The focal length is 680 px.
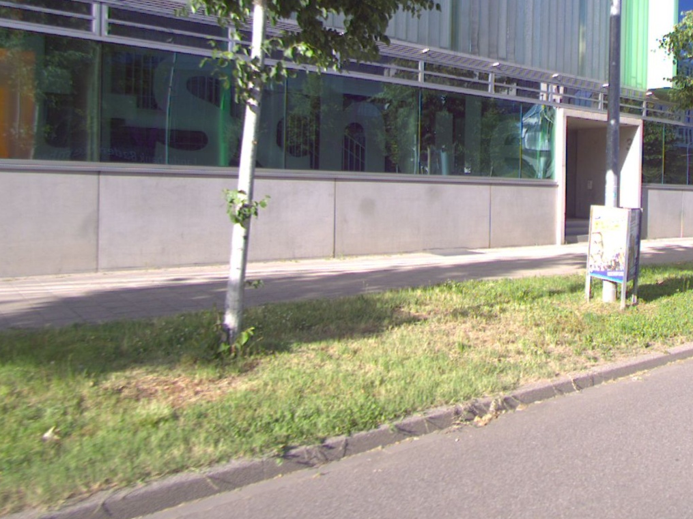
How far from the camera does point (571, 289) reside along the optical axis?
9108mm

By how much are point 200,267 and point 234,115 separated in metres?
2.57

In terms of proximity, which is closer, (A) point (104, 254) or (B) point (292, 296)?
(B) point (292, 296)

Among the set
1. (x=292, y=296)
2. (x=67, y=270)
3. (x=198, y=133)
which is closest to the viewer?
(x=292, y=296)

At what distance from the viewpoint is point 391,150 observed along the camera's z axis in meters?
51.0

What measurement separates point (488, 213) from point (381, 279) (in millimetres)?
5108

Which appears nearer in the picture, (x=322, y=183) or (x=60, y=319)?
(x=60, y=319)

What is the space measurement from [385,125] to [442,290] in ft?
36.6

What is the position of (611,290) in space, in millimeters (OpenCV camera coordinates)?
(3379, 395, 8341)

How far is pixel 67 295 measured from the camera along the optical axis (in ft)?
26.6

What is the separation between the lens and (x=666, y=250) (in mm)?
13665

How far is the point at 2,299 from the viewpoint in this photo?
304 inches

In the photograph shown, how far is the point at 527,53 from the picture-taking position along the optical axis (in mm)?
14037

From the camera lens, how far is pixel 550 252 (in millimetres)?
12743

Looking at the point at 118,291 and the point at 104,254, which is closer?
the point at 118,291

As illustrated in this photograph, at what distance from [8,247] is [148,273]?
168 cm

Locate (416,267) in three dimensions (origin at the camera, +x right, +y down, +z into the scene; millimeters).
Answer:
(1107, 122, 10597)

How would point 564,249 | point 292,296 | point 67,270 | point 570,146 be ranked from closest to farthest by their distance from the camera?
point 292,296, point 67,270, point 564,249, point 570,146

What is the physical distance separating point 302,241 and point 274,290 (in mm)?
3067

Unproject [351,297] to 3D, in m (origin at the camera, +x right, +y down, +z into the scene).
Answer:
(0.08, 0.42, 8.00)

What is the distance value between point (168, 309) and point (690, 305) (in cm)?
598

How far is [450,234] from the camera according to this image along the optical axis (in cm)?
1329

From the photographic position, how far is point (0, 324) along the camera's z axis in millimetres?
6714
